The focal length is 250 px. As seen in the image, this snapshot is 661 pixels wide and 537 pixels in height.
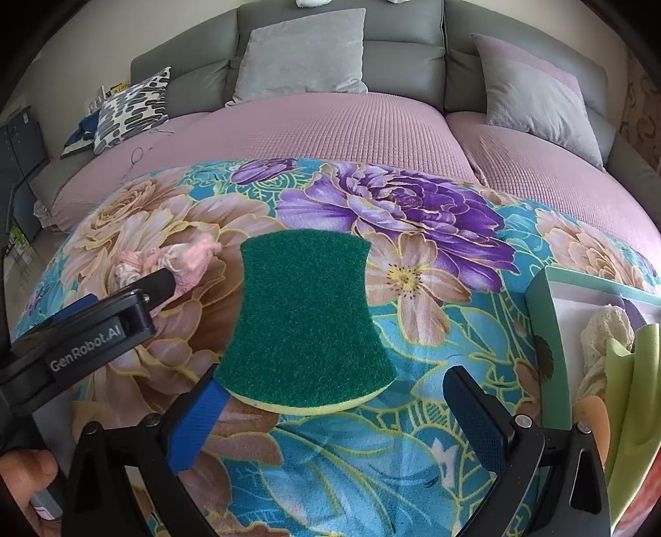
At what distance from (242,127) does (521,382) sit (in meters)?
0.523

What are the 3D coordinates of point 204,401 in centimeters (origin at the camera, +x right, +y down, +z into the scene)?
(-5.0, 4.2, 8.2)

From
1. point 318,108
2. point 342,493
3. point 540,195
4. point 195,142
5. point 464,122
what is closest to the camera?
point 342,493

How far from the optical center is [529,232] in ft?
0.596

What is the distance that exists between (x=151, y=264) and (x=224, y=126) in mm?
420

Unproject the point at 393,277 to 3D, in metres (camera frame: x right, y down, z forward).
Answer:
(0.038, -0.009, 0.159)

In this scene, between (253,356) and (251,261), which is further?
(251,261)

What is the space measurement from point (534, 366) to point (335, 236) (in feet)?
0.481

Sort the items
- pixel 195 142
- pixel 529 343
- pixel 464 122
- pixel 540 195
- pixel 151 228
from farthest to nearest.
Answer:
pixel 464 122 → pixel 195 142 → pixel 540 195 → pixel 151 228 → pixel 529 343

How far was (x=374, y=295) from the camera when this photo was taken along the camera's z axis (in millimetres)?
152

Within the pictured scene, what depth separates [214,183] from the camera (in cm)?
24.4

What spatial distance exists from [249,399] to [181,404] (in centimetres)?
2.9

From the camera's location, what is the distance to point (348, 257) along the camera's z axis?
5.22 inches

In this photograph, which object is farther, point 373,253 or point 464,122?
point 464,122

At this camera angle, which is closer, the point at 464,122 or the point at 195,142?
the point at 195,142

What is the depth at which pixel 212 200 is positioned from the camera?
22.3 cm

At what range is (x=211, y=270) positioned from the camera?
0.169m

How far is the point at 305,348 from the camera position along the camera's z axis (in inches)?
4.13

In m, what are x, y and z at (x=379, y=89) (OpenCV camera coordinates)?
(0.132, -0.603, 0.570)

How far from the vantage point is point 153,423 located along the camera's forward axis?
0.200 feet

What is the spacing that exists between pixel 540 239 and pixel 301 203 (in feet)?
0.739

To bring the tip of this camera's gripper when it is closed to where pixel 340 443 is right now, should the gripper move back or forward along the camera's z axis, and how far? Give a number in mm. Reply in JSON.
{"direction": "back", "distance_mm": 26}

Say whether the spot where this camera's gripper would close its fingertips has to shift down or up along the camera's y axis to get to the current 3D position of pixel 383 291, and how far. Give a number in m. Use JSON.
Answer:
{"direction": "up", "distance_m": 0.037}

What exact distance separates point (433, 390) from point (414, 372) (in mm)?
15

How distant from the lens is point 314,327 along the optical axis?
0.110 metres

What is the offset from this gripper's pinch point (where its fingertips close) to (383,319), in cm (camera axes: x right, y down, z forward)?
(2.7, -2.1, 1.3)

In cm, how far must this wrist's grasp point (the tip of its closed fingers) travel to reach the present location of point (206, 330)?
8.1
